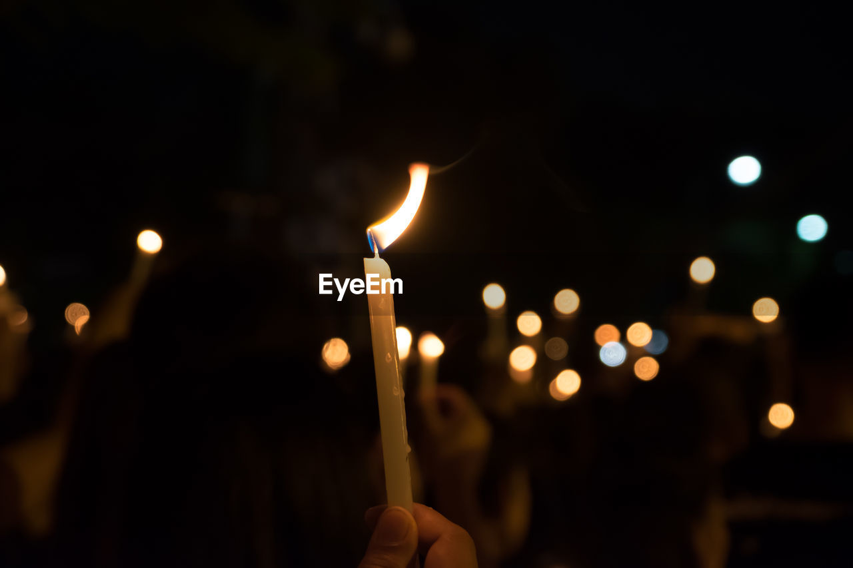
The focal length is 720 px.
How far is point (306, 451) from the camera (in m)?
0.457
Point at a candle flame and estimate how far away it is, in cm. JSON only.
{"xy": [402, 213], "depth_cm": 31.1}
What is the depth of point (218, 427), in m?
0.456
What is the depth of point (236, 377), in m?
0.465
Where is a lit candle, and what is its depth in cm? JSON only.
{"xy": [390, 348], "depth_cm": 27.4}
